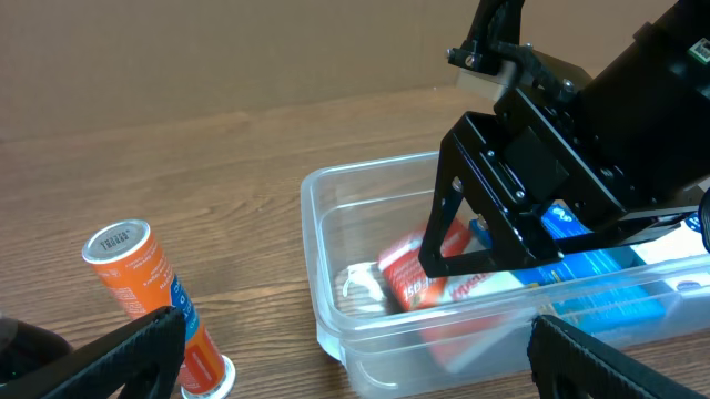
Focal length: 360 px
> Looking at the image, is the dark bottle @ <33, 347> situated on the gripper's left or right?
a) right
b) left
b
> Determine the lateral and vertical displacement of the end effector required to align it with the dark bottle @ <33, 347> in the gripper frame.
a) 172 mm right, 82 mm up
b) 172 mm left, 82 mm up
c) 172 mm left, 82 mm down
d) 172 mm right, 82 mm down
c
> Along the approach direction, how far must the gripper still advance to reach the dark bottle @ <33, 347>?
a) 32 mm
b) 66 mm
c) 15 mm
b
